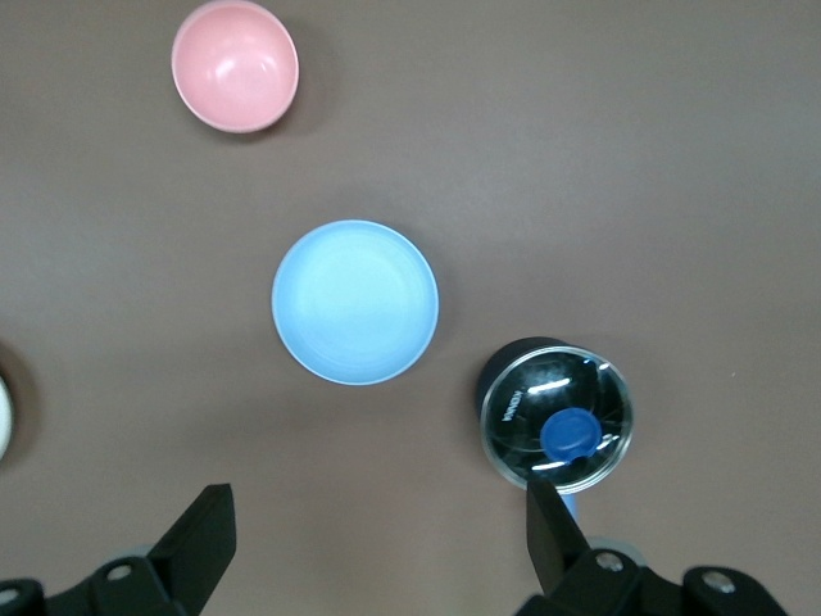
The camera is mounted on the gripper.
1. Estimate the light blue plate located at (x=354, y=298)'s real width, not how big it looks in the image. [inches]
7.8 inches
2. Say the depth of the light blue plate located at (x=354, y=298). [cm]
61.1 centimetres
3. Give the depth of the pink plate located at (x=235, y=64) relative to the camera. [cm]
57.2 centimetres
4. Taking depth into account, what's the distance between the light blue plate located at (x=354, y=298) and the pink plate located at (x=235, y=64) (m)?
0.305 metres
